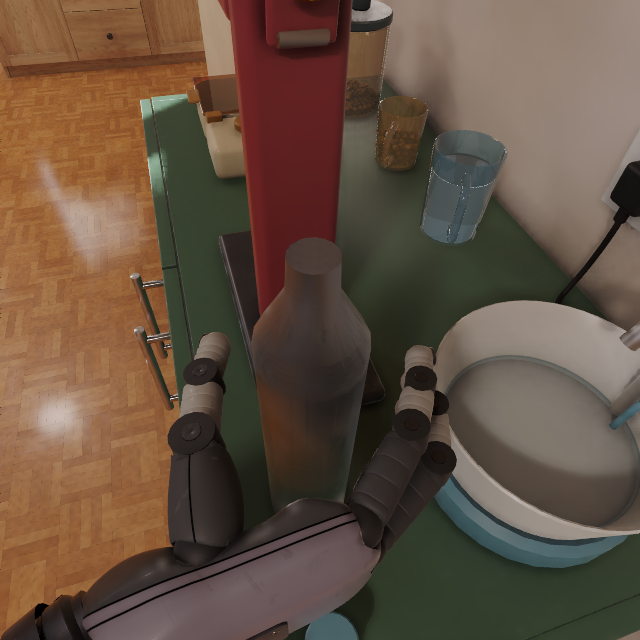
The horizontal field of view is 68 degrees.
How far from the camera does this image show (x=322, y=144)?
1.068 ft

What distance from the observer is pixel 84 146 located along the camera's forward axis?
2.281 m

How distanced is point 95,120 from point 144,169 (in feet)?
1.907

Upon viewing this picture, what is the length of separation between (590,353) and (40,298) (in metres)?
1.704

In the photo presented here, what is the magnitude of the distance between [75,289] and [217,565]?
1.708 metres

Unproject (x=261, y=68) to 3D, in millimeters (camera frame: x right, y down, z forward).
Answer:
(-34, -147, 278)

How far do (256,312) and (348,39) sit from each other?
26.0cm

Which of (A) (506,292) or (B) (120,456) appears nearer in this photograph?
(A) (506,292)

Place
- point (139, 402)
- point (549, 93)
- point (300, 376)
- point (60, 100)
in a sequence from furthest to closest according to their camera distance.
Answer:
point (60, 100) → point (139, 402) → point (549, 93) → point (300, 376)

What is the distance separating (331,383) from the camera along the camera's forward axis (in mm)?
203

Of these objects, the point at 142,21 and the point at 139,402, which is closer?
the point at 139,402

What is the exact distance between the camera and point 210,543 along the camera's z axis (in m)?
0.165

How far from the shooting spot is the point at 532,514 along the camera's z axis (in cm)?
27.7

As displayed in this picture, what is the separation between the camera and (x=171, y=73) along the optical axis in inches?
113.05

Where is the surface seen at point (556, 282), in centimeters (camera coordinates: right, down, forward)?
(27.1, -4.3, 54.3)

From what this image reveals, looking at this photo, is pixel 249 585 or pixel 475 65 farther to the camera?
pixel 475 65

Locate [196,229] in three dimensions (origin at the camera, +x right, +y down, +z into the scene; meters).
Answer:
(-0.153, -0.112, 0.588)

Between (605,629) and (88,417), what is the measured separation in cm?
131.0

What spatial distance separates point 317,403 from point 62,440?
4.265 ft

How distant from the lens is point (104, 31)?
106.78 inches

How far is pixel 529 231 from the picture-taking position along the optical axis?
60.5 centimetres

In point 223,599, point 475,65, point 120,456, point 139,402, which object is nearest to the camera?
point 223,599

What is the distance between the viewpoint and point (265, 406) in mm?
236
